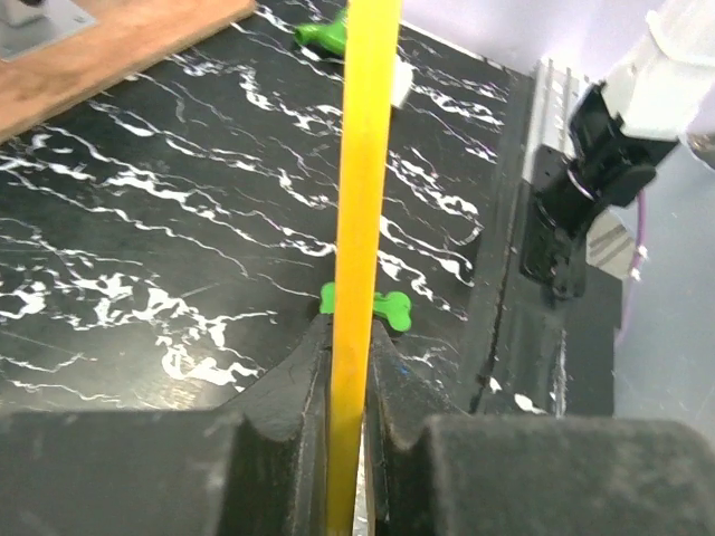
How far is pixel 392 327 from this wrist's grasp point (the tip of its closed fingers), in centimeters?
23.9

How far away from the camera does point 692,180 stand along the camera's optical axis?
0.654 meters

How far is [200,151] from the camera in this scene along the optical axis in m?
0.444

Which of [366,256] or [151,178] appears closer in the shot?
[366,256]

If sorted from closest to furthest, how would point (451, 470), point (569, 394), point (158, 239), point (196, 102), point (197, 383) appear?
point (451, 470) → point (197, 383) → point (158, 239) → point (569, 394) → point (196, 102)

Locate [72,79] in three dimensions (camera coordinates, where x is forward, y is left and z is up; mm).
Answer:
(427, 255, 169)

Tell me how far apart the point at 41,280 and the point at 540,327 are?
1.368ft

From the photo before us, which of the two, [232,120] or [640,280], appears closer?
[232,120]

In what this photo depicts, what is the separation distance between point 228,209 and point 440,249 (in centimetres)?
20.1

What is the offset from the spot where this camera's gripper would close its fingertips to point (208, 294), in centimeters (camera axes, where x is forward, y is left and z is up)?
(22.6, 11.2, -0.1)

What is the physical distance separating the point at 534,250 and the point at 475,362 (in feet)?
0.483

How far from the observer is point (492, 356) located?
1.396ft

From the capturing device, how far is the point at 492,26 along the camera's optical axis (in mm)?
664

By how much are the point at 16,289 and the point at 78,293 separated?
4.0cm

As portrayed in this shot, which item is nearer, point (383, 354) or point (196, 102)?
point (383, 354)

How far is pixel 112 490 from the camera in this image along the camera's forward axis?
0.030 metres

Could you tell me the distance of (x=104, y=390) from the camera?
320mm

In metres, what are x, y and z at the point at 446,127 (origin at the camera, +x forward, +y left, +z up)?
(0.563, -0.103, 0.163)

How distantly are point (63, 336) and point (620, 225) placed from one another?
1.857 ft

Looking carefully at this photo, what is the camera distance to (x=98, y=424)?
3.3cm

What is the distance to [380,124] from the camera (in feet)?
0.220

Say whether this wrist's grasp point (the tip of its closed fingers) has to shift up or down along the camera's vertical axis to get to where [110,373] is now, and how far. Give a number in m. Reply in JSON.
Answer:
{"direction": "down", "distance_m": 0.053}

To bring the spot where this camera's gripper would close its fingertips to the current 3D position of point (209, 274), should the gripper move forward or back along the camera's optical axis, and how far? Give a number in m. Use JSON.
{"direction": "forward", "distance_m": 0.235}

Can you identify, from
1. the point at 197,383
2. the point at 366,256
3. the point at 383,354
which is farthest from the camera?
the point at 197,383

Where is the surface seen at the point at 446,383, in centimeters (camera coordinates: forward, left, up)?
(39.6, -7.3, -9.5)

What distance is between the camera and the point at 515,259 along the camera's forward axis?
48.8cm

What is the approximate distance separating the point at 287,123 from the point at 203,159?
0.325 feet
